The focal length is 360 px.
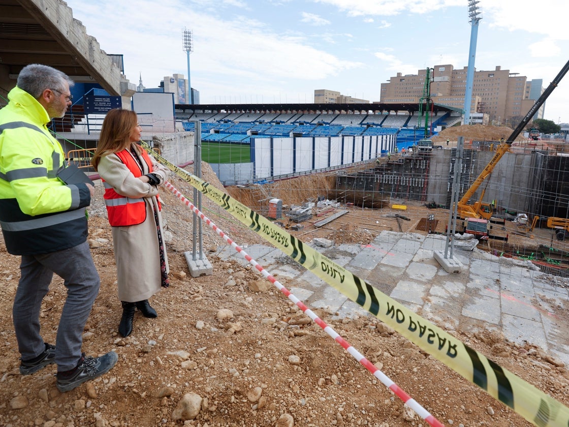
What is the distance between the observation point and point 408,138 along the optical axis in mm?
37782

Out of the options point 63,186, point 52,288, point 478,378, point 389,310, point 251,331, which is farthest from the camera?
point 52,288

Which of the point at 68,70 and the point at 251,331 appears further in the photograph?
the point at 68,70

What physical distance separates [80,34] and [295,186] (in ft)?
43.5

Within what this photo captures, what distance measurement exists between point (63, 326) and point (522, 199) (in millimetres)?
24266

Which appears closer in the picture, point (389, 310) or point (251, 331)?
point (389, 310)

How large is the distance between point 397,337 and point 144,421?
1999 mm

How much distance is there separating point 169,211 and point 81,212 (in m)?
7.03

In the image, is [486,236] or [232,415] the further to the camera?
[486,236]

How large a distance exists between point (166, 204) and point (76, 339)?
7490 millimetres

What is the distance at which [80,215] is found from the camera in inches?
78.1

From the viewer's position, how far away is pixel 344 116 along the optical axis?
5456 cm

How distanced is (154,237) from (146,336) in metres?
0.75

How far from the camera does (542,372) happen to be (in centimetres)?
277

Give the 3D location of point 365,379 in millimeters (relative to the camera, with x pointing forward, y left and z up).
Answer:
(2355, -531, -1094)

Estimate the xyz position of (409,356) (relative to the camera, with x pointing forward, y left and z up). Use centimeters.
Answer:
(269, -94, -107)

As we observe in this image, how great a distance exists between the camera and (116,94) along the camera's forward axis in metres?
13.5

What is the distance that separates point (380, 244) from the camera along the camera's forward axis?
6.54 metres

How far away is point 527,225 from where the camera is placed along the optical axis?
1738 cm

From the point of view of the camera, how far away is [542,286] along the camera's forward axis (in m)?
5.11

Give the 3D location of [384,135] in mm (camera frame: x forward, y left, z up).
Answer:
(32657, -9169, 7127)

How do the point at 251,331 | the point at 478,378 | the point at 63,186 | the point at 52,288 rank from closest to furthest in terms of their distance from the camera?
the point at 478,378
the point at 63,186
the point at 251,331
the point at 52,288

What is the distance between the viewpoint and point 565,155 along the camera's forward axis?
20.4 meters
